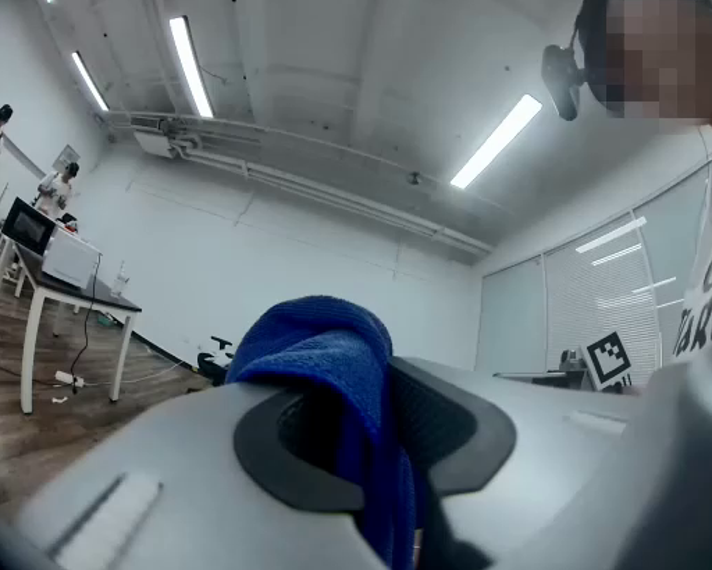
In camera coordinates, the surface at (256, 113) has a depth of 7.9 ft.
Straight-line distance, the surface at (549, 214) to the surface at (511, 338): 5.3 ft.
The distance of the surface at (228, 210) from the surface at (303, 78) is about 7.3 ft.
